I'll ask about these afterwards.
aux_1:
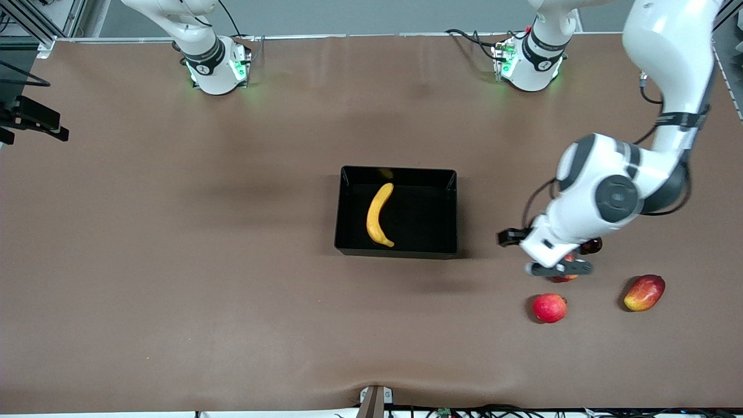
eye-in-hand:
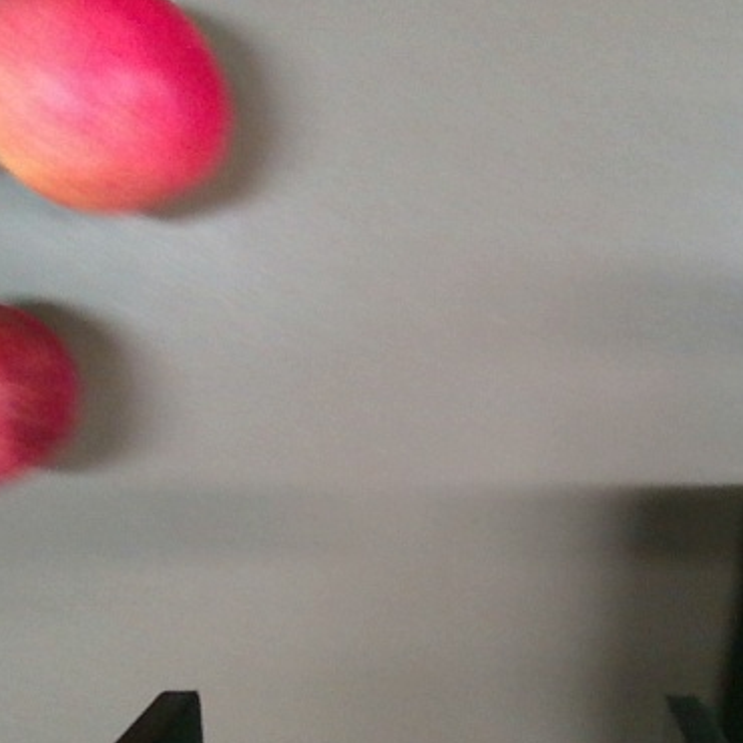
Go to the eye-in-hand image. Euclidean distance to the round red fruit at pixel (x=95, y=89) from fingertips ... 20.6 cm
